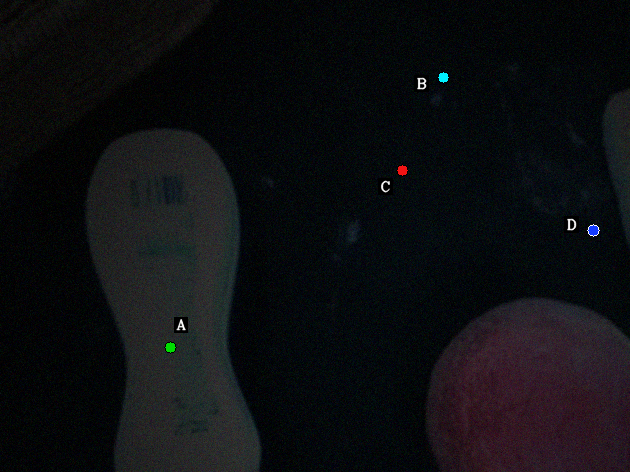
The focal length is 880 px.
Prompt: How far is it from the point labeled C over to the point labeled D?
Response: 76 millimetres

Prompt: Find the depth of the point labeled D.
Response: 338 millimetres

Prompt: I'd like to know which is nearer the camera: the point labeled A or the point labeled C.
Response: The point labeled A

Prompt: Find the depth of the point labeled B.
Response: 351 millimetres

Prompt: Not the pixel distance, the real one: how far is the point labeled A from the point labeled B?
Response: 162 millimetres

